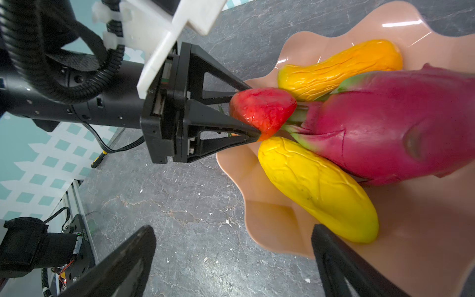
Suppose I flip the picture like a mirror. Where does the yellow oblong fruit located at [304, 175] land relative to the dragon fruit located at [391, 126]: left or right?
right
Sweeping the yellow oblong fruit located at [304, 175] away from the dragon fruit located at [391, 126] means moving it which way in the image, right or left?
left
